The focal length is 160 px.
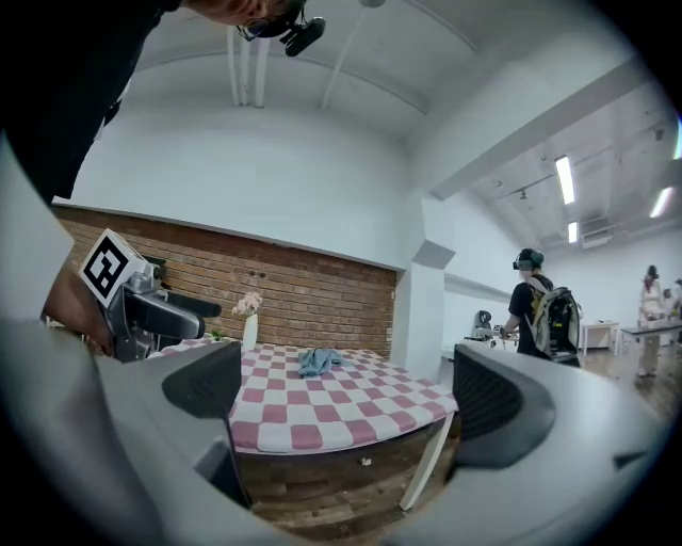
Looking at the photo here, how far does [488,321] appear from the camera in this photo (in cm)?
167.8

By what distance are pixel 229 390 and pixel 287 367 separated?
72.5 cm

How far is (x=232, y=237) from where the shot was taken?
39.26 inches

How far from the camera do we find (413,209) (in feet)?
4.20

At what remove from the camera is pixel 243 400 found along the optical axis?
0.34 meters

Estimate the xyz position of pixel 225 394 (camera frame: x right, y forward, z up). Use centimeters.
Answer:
(-6.6, 6.5, -7.1)

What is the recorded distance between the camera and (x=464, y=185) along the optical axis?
1.08 metres

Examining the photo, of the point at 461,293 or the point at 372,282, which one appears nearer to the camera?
the point at 372,282

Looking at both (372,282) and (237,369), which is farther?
(372,282)

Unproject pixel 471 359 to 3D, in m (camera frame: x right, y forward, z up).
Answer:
(0.079, 0.074, -0.055)

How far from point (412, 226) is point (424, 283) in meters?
0.48

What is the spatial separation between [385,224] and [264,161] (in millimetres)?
1087

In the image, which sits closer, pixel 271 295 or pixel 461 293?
pixel 271 295

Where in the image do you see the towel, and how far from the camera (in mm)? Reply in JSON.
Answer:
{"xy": [317, 362], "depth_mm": 689}

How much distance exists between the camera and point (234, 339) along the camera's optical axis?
34.11 inches

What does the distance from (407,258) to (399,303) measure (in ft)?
1.25

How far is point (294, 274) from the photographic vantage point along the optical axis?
1.11 metres

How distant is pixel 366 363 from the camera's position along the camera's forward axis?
2.804 feet
